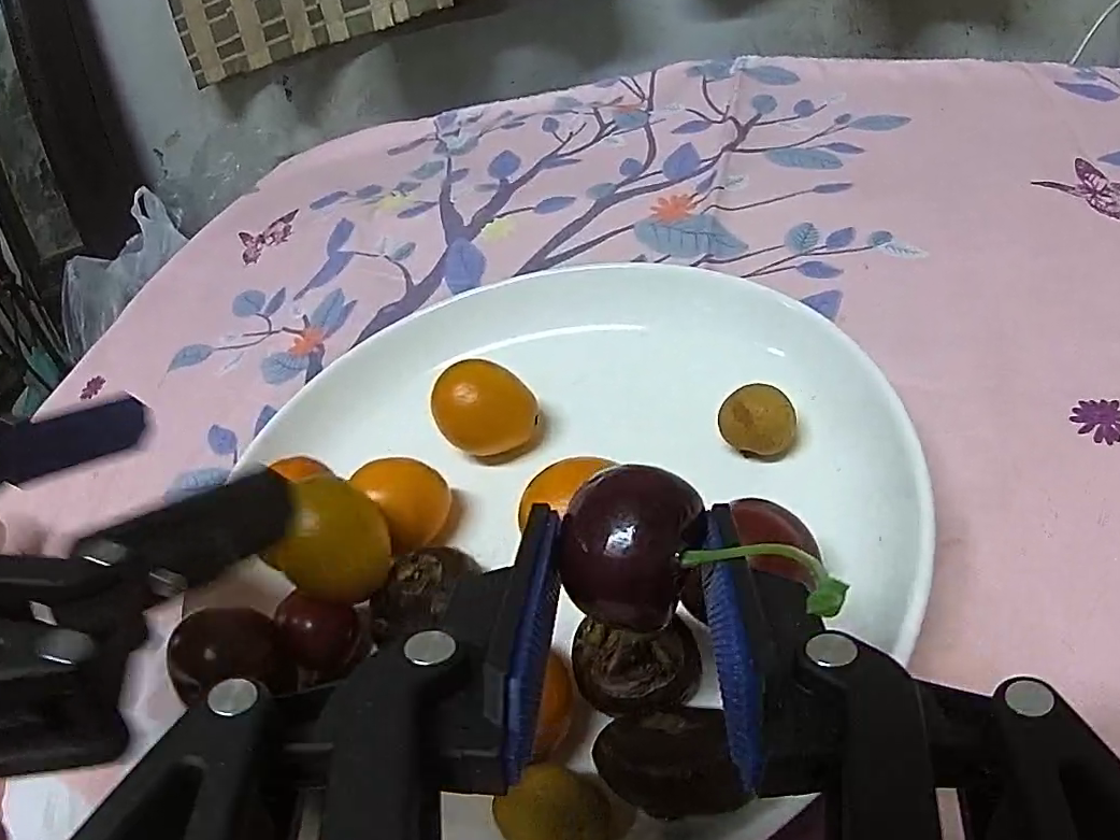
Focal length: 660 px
Can you see whether the white oval plate or the dark cherry seen at <631, 520> is farther from the camera? Answer: white oval plate
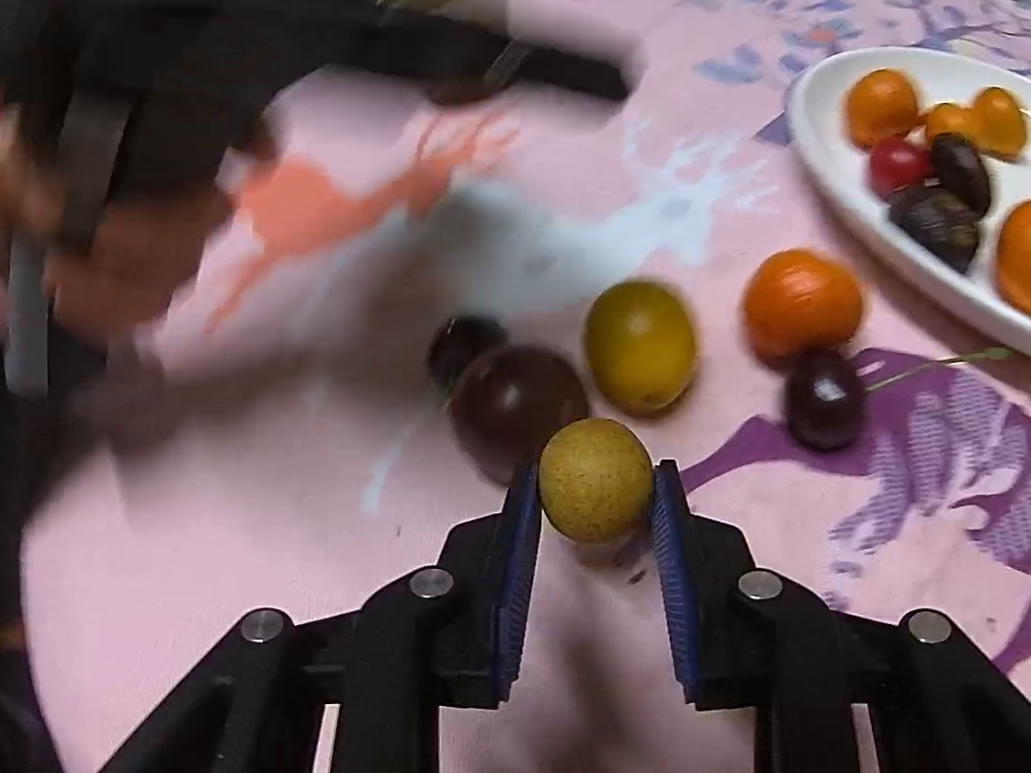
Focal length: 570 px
Can you see whether the yellow oval fruit seen at <595, 473> or the white plate is farther from the camera? Answer: white plate
